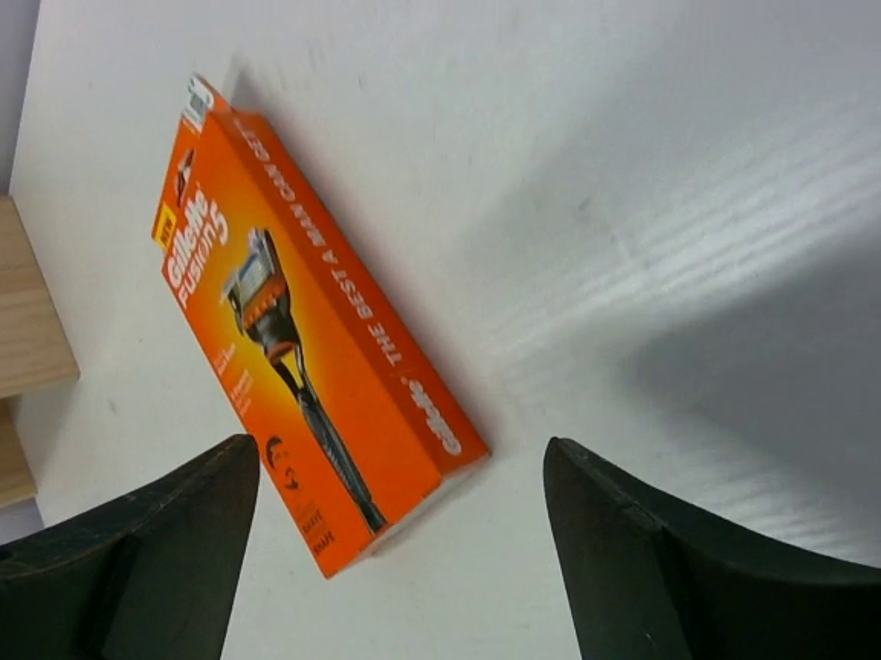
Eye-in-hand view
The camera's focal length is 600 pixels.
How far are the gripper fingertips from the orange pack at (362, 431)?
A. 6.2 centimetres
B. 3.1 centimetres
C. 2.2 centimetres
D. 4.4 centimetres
A
